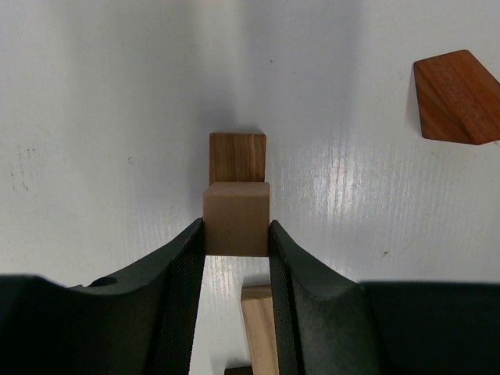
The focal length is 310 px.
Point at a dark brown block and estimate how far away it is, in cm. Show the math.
Pixel: (237, 156)
Edge pixels: (209, 158), (265, 158)
Span in the image = 265 - 209 = 56 px
Physical span ≈ 2.9 cm
Depth = focal length * physical span / span in the image = 310 * 2.9 / 56 = 16.1 cm
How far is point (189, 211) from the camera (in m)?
0.18
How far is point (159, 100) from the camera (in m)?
0.17
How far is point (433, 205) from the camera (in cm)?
18.0
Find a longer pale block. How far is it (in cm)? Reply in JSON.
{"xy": [258, 329], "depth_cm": 18.4}
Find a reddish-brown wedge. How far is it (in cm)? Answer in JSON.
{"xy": [457, 98], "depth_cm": 14.4}
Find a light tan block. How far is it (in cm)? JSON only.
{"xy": [236, 219], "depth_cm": 13.8}
